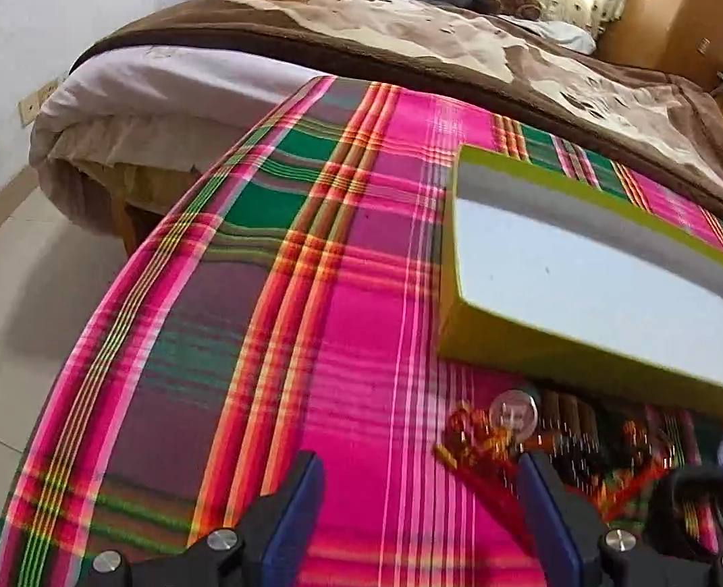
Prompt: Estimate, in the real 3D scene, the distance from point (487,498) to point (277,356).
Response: Looks like 0.097 m.

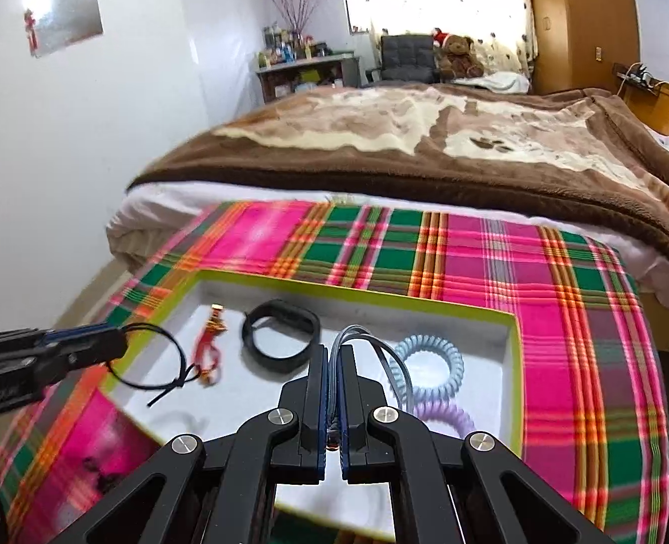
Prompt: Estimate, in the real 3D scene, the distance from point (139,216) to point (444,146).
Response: Looks like 0.783 m.

